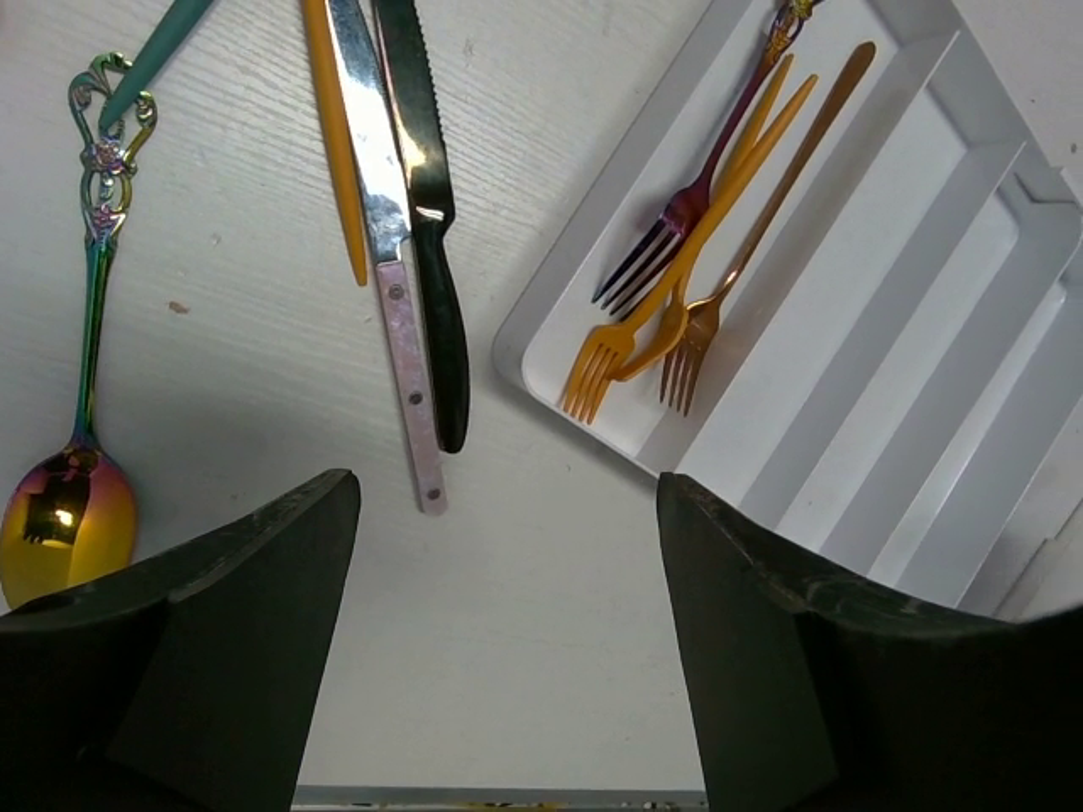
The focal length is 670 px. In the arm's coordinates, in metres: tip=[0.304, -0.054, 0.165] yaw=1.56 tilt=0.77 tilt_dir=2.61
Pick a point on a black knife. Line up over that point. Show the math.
Black knife: at (400, 34)
Where the gripper would land: (364, 376)
Error right in the picture ≈ 0.018 m
Error up in the picture ≈ 0.132 m
Picture right, in the arm's axes = (cos(yaw), sin(yaw)) = (cos(1.56), sin(1.56)) = (0.011, 1.000)
Picture up, in the arm's axes = (-sin(yaw), cos(yaw)) = (-1.000, 0.011)
Move = error right × picture right + error up × picture up = 0.018 × (0.011, 1.000) + 0.132 × (-1.000, 0.011) = (-0.132, 0.019) m
New position = tip + move = (0.304, -0.054) + (-0.132, 0.019) = (0.172, -0.035) m
Distance to move = √((-0.132)² + 0.019²) = 0.133 m
Already lined up (within 0.02 m)? 0.133 ≥ 0.02, so no
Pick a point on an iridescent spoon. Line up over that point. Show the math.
Iridescent spoon: at (70, 520)
Where the gripper would land: (364, 376)
Error right in the picture ≈ -0.111 m
Error up in the picture ≈ -0.040 m
Picture right, in the arm's axes = (cos(yaw), sin(yaw)) = (cos(1.56), sin(1.56)) = (0.011, 1.000)
Picture up, in the arm's axes = (-sin(yaw), cos(yaw)) = (-1.000, 0.011)
Move = error right × picture right + error up × picture up = -0.111 × (0.011, 1.000) + (-0.040) × (-1.000, 0.011) = (0.039, -0.111) m
New position = tip + move = (0.304, -0.054) + (0.039, -0.111) = (0.343, -0.165) m
Distance to move = √(0.039² + (-0.111)²) = 0.118 m
Already lined up (within 0.02 m)? 0.118 ≥ 0.02, so no
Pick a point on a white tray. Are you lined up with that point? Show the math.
White tray: at (889, 389)
Where the gripper would land: (364, 376)
Error right in the picture ≈ 0.316 m
Error up in the picture ≈ -0.031 m
Picture right, in the arm's axes = (cos(yaw), sin(yaw)) = (cos(1.56), sin(1.56)) = (0.011, 1.000)
Picture up, in the arm's axes = (-sin(yaw), cos(yaw)) = (-1.000, 0.011)
Move = error right × picture right + error up × picture up = 0.316 × (0.011, 1.000) + (-0.031) × (-1.000, 0.011) = (0.034, 0.316) m
New position = tip + move = (0.304, -0.054) + (0.034, 0.316) = (0.338, 0.262) m
Distance to move = √(0.034² + 0.316²) = 0.318 m
Lined up (within 0.02 m)? 0.318 ≥ 0.02, so no
